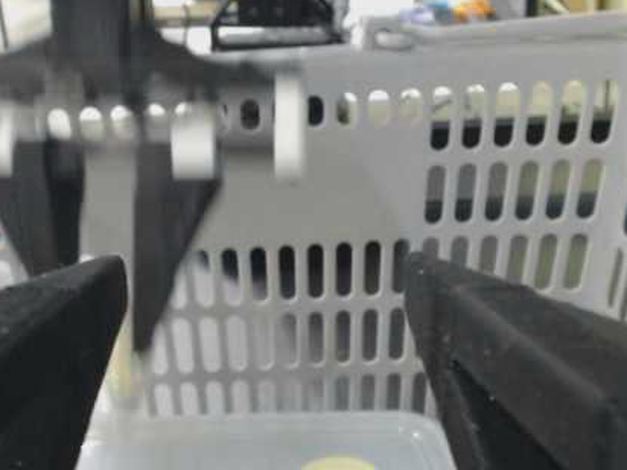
1. nearer the camera? pixel (x=11, y=362) or pixel (x=282, y=417)
pixel (x=11, y=362)
2. Report the point-to-point distance between pixel (x=183, y=165) and pixel (x=11, y=362). [centimeters]
18.2 cm
3. How far is pixel (x=297, y=447) beyond pixel (x=443, y=339) as seen from the camera in centimeters?
28.9 cm
4. Does pixel (x=259, y=469) appear closer to the camera than pixel (x=183, y=165) in this picture? Return a boolean.
false
5. Based on this photo, what's the distance between pixel (x=282, y=417) and pixel (x=259, y=469) in centimeters?
2.8 cm
6. Not the pixel distance, the real one: how far is pixel (x=297, y=447) from pixel (x=73, y=228) in centimeters?
16.4 cm
7. What depth does the camera see pixel (x=73, y=228) at in centimeters?
30.9 cm
